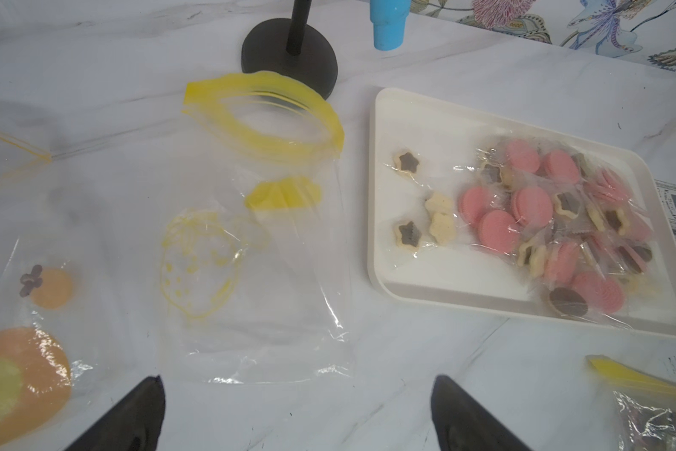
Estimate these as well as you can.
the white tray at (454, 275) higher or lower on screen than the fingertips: higher
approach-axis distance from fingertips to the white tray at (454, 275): 17.5 centimetres
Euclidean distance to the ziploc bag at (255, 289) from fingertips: 16.0 centimetres
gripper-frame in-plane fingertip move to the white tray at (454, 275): 15.6 centimetres to the right / 7.9 centimetres down
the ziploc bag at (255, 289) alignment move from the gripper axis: 3.7 centimetres to the left / 6.8 centimetres down
